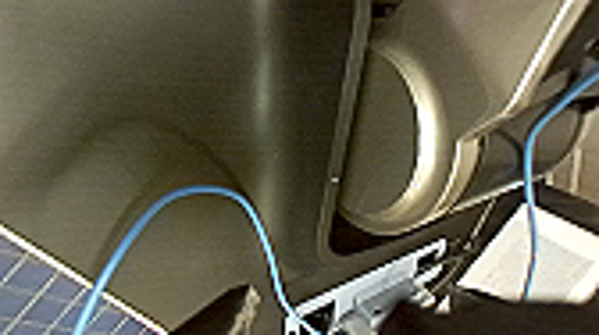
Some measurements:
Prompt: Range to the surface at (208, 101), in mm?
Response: 168 millimetres or so.

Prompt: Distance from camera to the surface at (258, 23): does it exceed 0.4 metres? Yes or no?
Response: No.

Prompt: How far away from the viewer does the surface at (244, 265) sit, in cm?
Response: Its depth is about 21.8 centimetres.

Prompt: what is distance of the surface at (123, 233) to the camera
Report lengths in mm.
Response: Its depth is about 166 millimetres.

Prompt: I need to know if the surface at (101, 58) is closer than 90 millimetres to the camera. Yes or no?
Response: No.

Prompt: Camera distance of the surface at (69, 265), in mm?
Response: Around 157 millimetres.

